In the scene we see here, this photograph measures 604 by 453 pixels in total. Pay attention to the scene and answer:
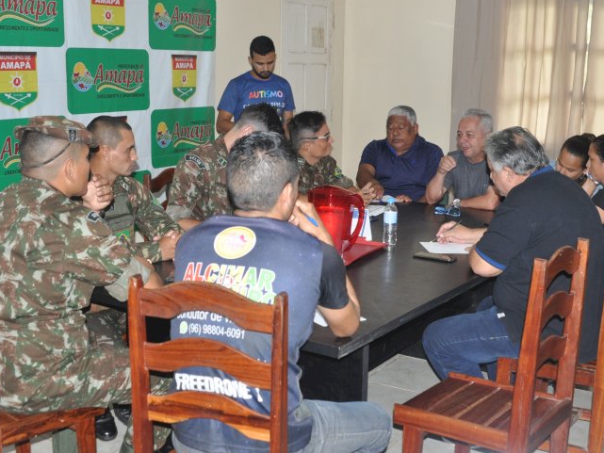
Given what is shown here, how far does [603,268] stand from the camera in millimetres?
2514

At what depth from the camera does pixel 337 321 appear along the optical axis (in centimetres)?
191

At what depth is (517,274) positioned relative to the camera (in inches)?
98.3

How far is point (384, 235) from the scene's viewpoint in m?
3.11

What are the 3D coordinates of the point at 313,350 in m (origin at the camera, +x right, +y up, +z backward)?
(0.03, -0.30, -1.94)

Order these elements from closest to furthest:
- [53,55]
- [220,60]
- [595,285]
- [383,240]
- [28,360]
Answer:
[28,360]
[595,285]
[383,240]
[53,55]
[220,60]

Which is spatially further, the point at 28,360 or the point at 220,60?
the point at 220,60

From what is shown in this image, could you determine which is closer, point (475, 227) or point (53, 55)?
point (475, 227)

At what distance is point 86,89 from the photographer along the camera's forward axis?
4.33 m

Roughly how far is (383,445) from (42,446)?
4.60 ft

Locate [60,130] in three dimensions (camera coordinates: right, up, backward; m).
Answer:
(-0.64, 0.25, -2.09)

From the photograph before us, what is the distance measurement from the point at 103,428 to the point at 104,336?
1.22 feet

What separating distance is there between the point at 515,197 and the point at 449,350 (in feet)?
1.81

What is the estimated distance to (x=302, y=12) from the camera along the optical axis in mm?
6138

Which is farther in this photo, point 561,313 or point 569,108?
point 569,108

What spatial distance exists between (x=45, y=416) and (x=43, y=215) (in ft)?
1.74

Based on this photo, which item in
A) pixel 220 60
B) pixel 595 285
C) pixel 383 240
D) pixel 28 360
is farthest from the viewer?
pixel 220 60

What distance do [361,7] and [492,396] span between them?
4921mm

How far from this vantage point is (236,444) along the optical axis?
5.53 feet

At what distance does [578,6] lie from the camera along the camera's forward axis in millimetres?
5924

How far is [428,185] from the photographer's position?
4419 mm

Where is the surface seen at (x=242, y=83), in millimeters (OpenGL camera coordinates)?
(-394, 950, -5264)

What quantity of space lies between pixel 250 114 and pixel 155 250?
87 centimetres
